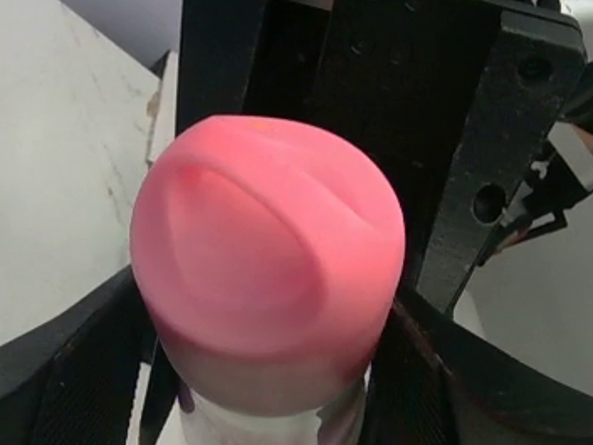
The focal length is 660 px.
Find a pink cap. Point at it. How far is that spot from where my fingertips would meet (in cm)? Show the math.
Where the fingertips would meet: pixel (249, 308), depth ≈ 14.8 cm
Pink cap: pixel (269, 235), depth ≈ 9.6 cm
Ahead = object depth - fingertip depth = 9.6 - 14.8 = -5.2 cm
Right of the fingertips ≈ 0.6 cm
Down from the fingertips ≈ -1.9 cm
Total distance = sqrt(ahead^2 + right^2 + down^2) = sqrt((-5.2)^2 + 0.6^2 + (-1.9)^2) = 5.6 cm
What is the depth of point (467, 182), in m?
0.16
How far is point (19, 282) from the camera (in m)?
0.41
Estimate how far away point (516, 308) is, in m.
1.18
